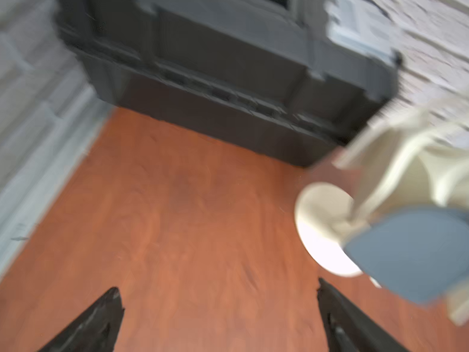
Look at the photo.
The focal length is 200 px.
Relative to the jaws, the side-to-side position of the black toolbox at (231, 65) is 1.1 cm right.
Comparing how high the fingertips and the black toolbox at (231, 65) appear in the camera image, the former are lower.
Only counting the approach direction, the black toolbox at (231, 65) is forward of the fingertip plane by 19.7 cm.
